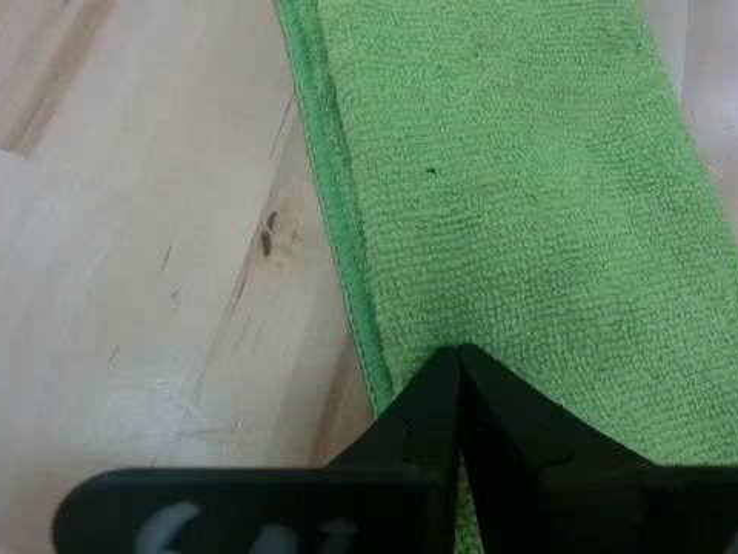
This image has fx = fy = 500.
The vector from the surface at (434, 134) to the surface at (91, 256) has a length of 7.7 centimetres.
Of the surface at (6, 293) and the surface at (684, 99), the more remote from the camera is the surface at (684, 99).
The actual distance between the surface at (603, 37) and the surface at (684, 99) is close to 3.2 centimetres.
